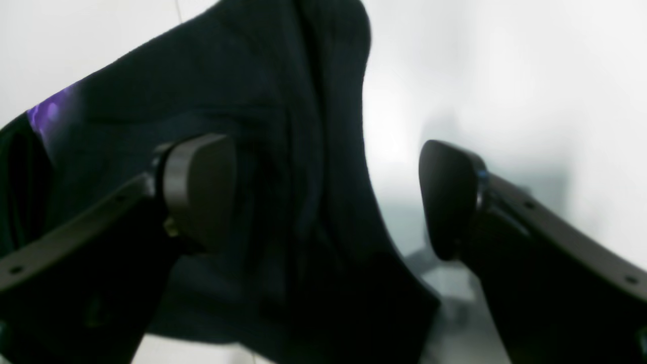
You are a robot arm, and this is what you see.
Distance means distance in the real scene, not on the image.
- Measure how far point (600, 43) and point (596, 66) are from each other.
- 1.0 centimeters.
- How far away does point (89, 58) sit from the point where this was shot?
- 18.8 centimeters.
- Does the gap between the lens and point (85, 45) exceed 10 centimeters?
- Yes.
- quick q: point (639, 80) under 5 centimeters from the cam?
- No.
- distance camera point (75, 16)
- 18.9 centimeters.
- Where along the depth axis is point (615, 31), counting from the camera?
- 11.4 centimeters.
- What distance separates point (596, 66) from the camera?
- 11.8 centimeters.
